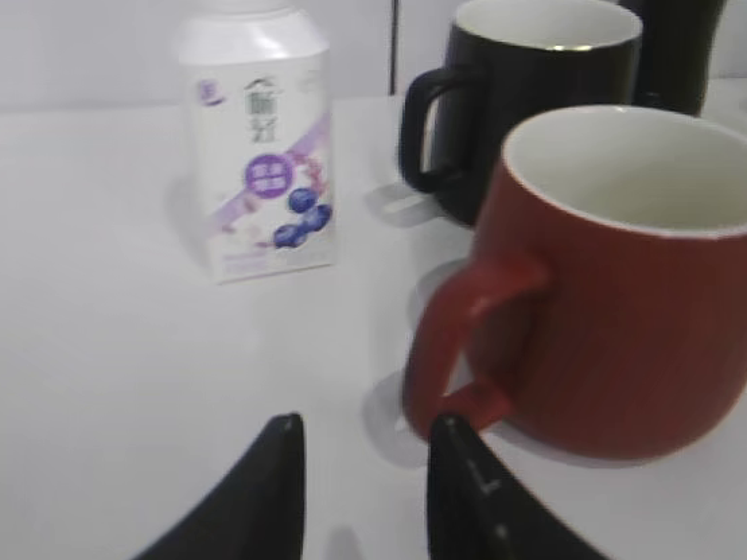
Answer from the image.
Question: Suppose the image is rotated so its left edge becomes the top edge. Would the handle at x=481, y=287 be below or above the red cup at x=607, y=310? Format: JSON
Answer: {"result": "above"}

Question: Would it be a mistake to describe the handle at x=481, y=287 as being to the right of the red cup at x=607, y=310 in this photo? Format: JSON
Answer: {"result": "yes"}

